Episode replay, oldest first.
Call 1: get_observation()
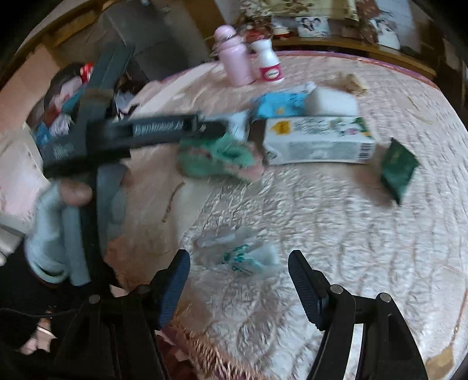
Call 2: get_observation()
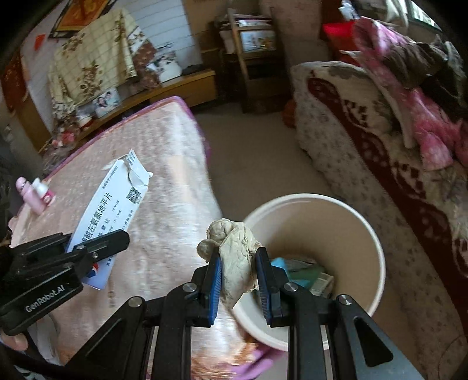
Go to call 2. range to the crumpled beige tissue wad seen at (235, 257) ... 0.108 meters
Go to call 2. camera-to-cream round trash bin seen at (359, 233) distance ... 0.268 meters
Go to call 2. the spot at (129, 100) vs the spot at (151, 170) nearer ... the spot at (151, 170)
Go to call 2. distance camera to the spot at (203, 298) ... 0.072 meters
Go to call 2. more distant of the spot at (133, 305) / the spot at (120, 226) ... the spot at (120, 226)
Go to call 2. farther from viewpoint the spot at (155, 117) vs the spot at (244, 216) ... the spot at (244, 216)
